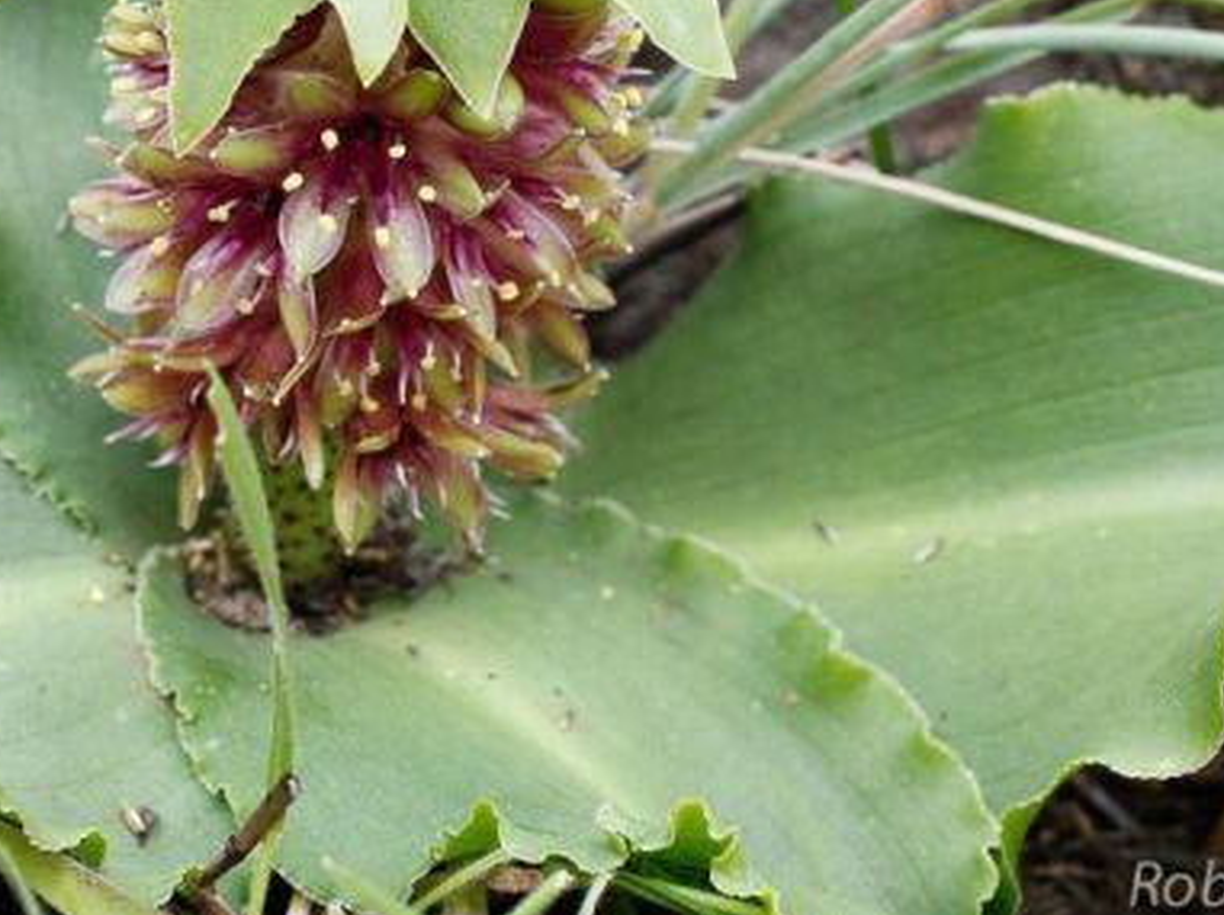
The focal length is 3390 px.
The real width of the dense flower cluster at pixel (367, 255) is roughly 2.1 inches.
